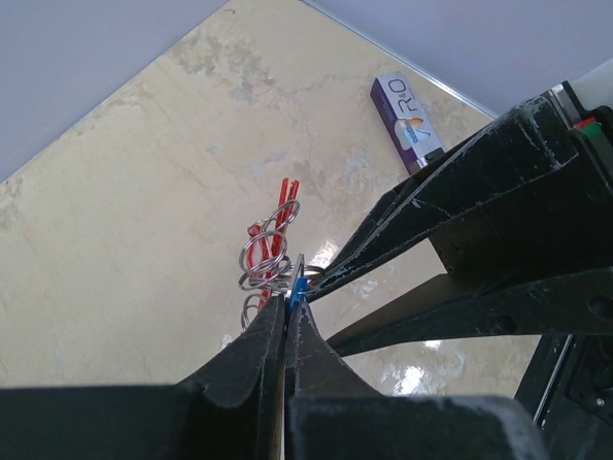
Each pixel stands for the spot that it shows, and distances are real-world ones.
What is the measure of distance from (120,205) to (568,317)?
0.537 metres

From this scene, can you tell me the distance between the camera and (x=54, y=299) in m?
0.484

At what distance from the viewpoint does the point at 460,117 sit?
662mm

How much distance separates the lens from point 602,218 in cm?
11.6

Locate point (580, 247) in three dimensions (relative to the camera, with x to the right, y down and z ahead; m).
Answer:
(0.088, 0.005, 0.126)

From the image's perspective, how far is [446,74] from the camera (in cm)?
72.2

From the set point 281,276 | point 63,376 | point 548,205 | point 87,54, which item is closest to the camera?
point 548,205

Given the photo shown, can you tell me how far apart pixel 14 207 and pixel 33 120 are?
117 mm

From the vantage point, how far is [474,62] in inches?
26.54

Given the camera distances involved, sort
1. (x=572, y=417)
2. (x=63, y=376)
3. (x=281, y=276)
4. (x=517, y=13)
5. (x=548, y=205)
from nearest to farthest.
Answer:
(x=548, y=205)
(x=281, y=276)
(x=63, y=376)
(x=572, y=417)
(x=517, y=13)

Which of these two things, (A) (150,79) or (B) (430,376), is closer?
(B) (430,376)

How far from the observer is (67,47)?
51.1 centimetres

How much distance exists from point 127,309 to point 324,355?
45.9 centimetres

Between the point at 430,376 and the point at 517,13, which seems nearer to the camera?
the point at 430,376

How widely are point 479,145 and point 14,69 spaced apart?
54.9cm

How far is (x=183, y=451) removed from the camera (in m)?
0.036

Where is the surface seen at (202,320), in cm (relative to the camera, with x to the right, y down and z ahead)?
(-12.8, 11.1, 49.3)

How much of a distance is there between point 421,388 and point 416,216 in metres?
0.407

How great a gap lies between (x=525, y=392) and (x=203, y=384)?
0.550 metres

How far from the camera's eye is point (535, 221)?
0.452 feet

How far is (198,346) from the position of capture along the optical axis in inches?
18.92

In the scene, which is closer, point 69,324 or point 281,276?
point 281,276

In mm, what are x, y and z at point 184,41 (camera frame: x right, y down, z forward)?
(-199, -308, 663)
